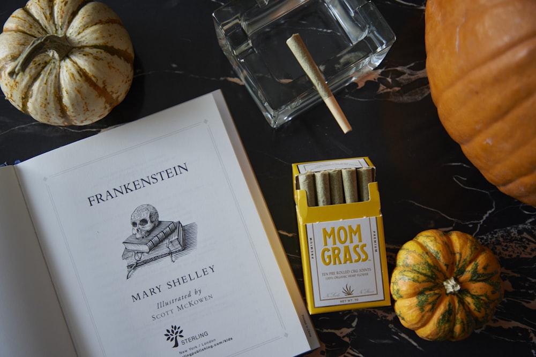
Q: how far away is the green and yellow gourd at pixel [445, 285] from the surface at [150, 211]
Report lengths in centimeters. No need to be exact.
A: 21 cm or so.
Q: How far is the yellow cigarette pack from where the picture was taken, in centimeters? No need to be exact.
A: About 34 cm from the camera.
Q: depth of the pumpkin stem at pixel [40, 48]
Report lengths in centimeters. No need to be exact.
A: Close to 33 cm.
